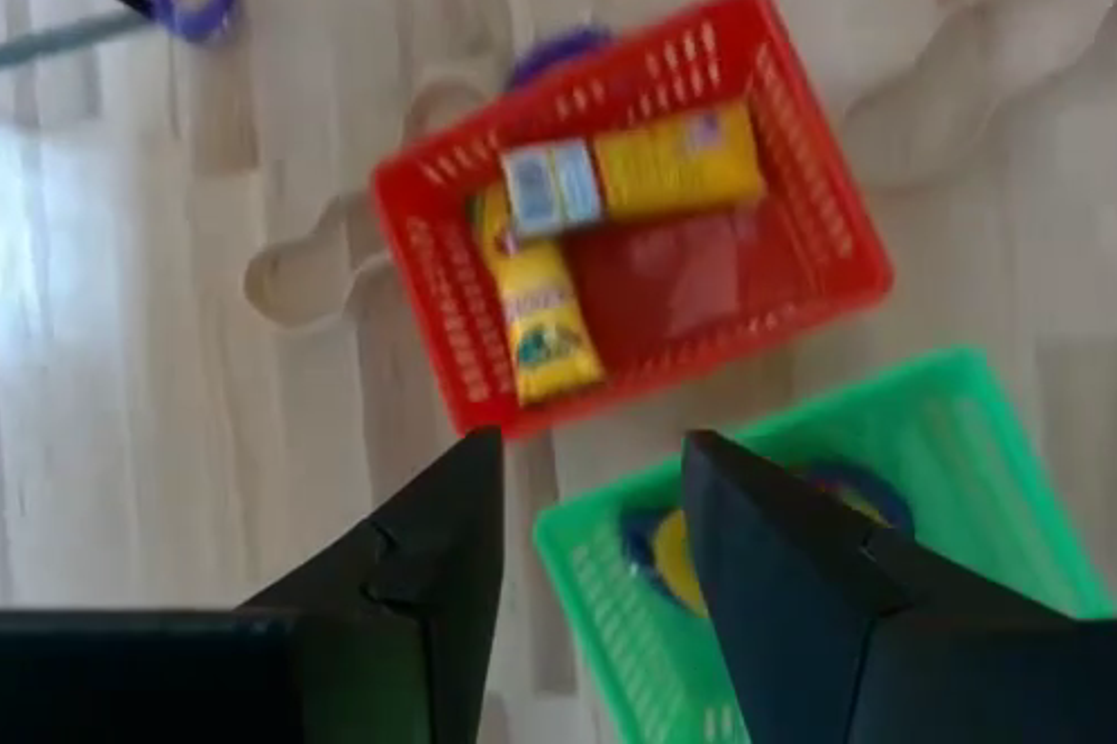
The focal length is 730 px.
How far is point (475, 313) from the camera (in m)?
0.30
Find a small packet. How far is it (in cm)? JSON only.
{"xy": [551, 347], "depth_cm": 26.5}
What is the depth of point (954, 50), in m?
0.27
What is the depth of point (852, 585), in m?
0.06
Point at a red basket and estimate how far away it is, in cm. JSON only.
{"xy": [702, 286], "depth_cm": 28.9}
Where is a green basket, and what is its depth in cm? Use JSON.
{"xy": [920, 421], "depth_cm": 26.6}
